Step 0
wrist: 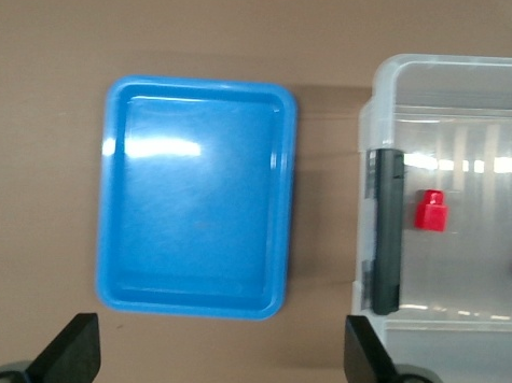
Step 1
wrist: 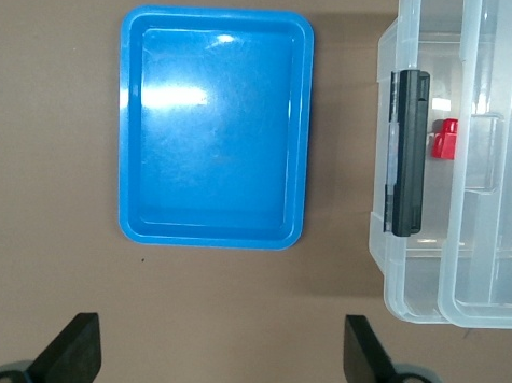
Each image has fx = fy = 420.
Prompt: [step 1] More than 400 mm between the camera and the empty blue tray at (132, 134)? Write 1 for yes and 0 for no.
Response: 1

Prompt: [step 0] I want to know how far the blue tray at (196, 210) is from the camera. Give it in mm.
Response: 609 mm

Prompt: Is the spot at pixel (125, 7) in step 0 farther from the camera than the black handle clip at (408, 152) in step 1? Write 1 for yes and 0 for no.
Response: 1

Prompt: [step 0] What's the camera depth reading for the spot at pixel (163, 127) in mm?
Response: 602 mm

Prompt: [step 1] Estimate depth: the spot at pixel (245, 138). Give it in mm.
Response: 610 mm

